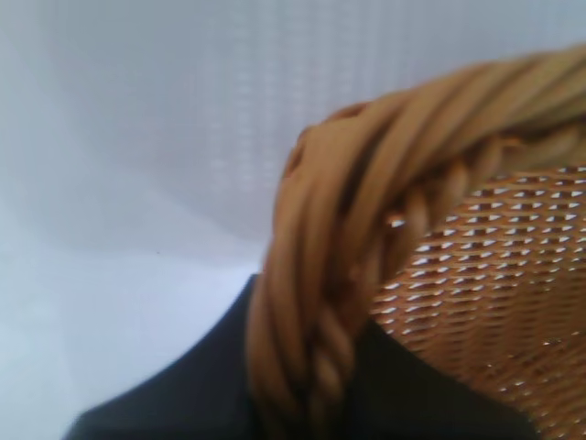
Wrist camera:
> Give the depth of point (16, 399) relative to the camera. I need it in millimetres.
213 mm.
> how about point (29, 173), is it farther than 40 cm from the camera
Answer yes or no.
No.
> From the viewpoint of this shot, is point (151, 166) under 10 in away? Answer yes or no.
Yes.
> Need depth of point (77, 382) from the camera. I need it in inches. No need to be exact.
9 in.
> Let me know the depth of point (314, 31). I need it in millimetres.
197 mm.
